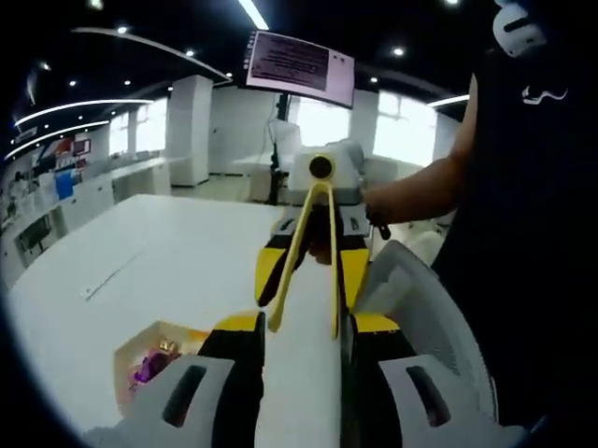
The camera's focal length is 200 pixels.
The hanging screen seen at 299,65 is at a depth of 71 centimeters.
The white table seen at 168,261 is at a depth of 43 centimeters.
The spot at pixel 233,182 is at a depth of 436 centimeters.
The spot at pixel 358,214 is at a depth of 19 centimeters.
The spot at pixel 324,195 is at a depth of 20 centimeters.
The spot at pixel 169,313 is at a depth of 29 centimeters.
